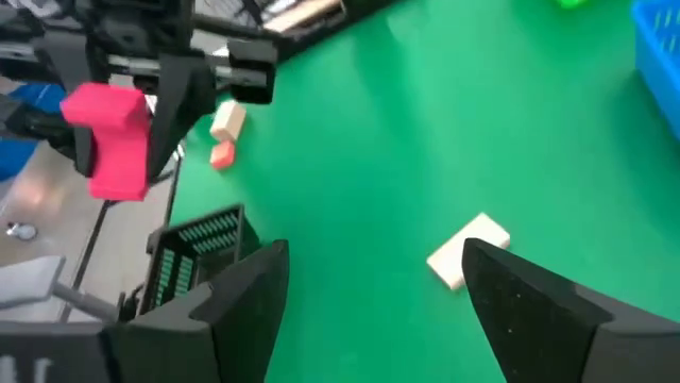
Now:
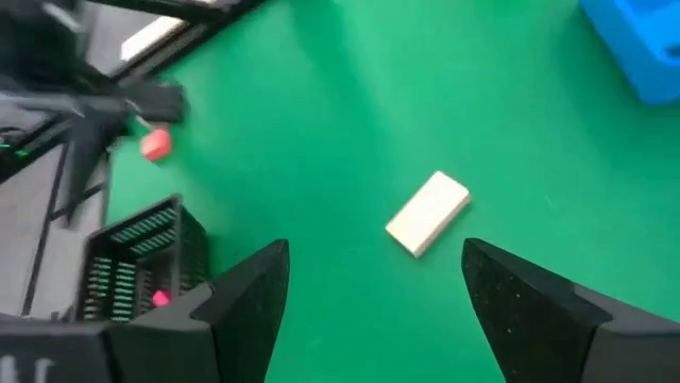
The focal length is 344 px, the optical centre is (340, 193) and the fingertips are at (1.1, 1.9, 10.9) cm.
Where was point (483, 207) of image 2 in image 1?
[522, 253]
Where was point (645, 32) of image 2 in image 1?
out of view
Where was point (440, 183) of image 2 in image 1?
[482, 225]
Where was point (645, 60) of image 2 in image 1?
out of view
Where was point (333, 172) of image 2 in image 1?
[381, 202]
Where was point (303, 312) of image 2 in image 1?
[339, 327]
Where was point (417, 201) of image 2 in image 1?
[459, 238]
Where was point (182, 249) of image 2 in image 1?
[239, 253]
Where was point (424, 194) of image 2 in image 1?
[467, 232]
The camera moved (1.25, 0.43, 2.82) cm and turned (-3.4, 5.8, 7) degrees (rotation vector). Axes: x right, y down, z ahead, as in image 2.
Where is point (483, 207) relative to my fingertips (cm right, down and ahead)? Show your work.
Match in image 1: (522, 253)
Lens distortion: small
Without the rotation = (522, 253) rotated by (3.4, -5.8, -7) degrees = (483, 211)
Parallax in y = 211 - 207 = 4 px, too small to triangulate
Depth ≈ 25.1 cm
Right of the camera = (x - centre x) * depth / focal length = (483 - 340) * 25.1 / 344 = 10.4 cm
Down from the camera = (y - centre y) * depth / focal length = (207 - 193) * 25.1 / 344 = 1.0 cm
From the fingertips = (right, down, depth) - fingertips = (10.4, 1.0, 25.1) - (1.1, 1.9, 10.9) = (9.3, -0.9, 14.2) cm
If I closed now, would that point be between the fingertips? no
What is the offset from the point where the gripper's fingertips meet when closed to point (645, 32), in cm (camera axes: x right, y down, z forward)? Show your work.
Match in image 1: out of view, so can't triangulate
Depth ≈ 20.0 cm
Right of the camera ≈ 18.0 cm
Down from the camera ≈ -9.5 cm
From the fingertips = (right, down, depth) - fingertips = (18.0, -9.5, 20.0) - (1.1, 1.9, 10.9) = (16.9, -11.4, 9.1) cm
If I closed now, would that point be between the fingertips? no
